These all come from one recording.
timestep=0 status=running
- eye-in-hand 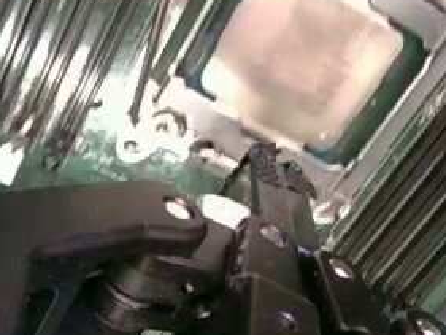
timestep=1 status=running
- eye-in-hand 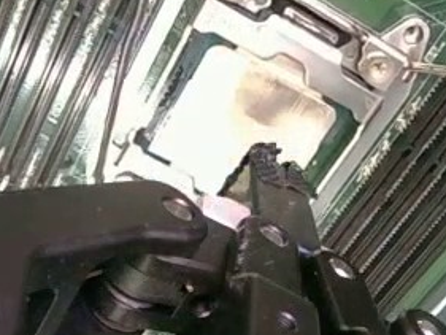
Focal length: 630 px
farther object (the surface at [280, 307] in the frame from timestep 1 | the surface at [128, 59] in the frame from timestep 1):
the surface at [128, 59] in the frame from timestep 1
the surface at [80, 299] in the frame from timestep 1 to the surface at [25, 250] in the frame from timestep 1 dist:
2.6 cm
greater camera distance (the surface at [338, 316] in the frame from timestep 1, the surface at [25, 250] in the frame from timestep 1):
the surface at [338, 316] in the frame from timestep 1
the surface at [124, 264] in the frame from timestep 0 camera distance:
10.4 cm
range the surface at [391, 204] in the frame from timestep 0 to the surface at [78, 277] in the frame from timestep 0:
12.3 cm
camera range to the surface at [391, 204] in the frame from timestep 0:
19.4 cm
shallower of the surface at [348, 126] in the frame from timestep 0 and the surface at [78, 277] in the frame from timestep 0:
the surface at [78, 277] in the frame from timestep 0
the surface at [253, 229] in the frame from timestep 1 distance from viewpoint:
12.2 cm
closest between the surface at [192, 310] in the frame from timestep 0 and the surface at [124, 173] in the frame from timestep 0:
the surface at [192, 310] in the frame from timestep 0
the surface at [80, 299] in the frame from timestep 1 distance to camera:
10.5 cm
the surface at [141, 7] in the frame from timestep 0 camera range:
16.9 cm
